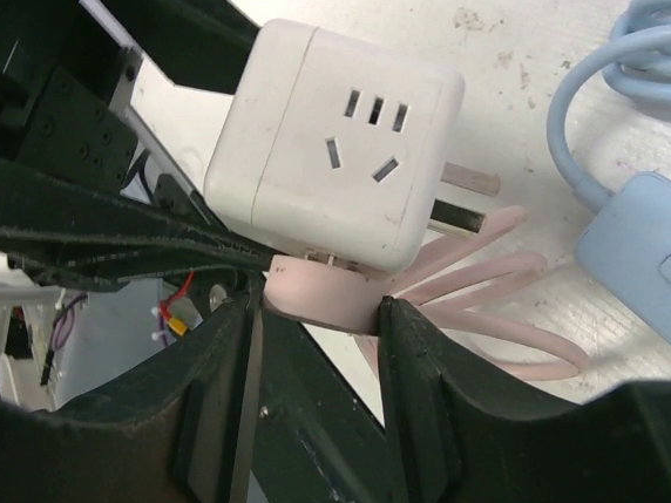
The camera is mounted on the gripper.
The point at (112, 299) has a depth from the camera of 69.5 cm.
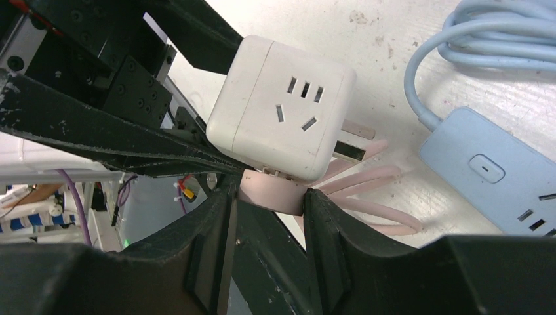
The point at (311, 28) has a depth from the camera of 30.6 cm.
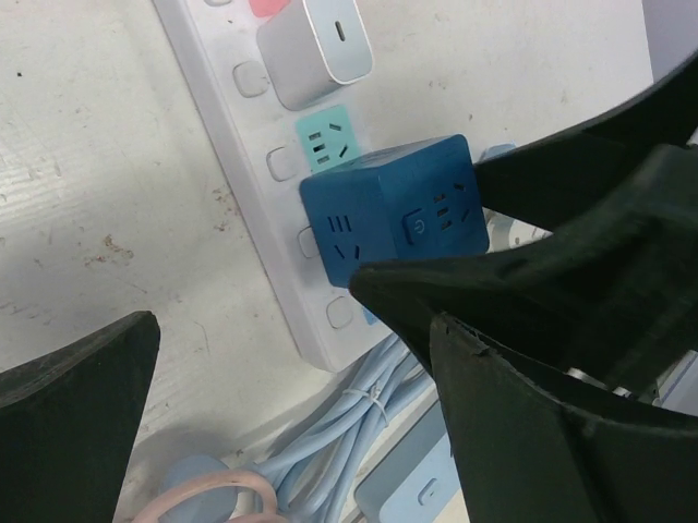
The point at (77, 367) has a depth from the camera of 9.5 cm.
